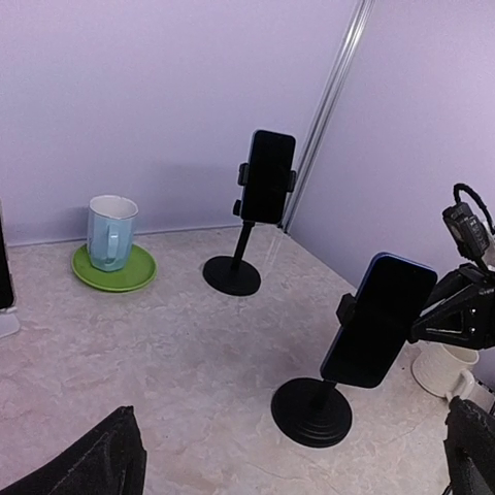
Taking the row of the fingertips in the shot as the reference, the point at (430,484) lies below it.
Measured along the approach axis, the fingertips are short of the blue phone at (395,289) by 8.2 inches.
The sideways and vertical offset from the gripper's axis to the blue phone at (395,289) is 3.8 inches right and 3.4 inches down.
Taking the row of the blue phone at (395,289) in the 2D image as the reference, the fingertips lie below it.
